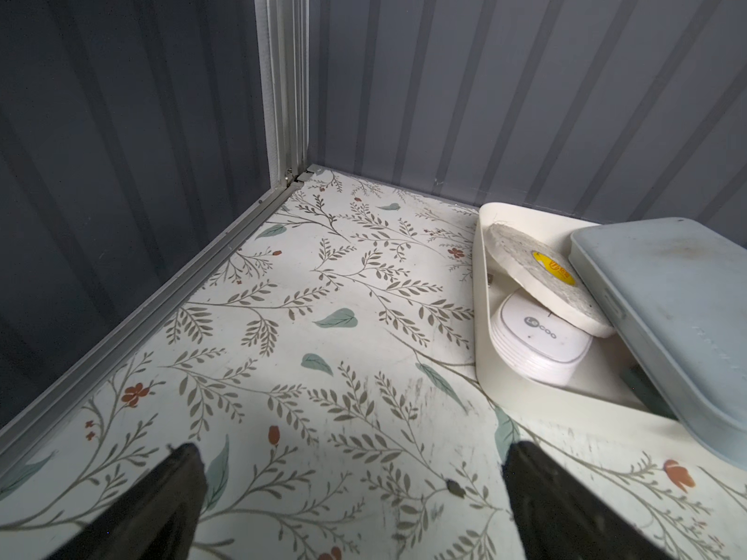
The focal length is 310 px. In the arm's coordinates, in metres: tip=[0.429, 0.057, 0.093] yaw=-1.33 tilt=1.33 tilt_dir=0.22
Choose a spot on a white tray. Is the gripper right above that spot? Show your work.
White tray: at (482, 290)
Going straight down, the gripper lands at: (337, 532)
Error right in the image ≈ 0.098 m
Error up in the image ≈ 0.126 m
Image right, in the arm's axes = (cos(yaw), sin(yaw)) = (cos(-1.33), sin(-1.33)) = (0.238, -0.971)
Image up, in the arm's axes = (-sin(yaw), cos(yaw)) = (0.971, 0.238)
Move = error right × image right + error up × image up = 0.098 × (0.238, -0.971) + 0.126 × (0.971, 0.238) = (0.146, -0.065) m
Goal = tip + move = (0.429, 0.057) + (0.146, -0.065) = (0.575, -0.008) m
Distance to move = √(0.146² + (-0.065)²) = 0.160 m
Lined up (within 0.02 m)? 0.160 ≥ 0.02, so no
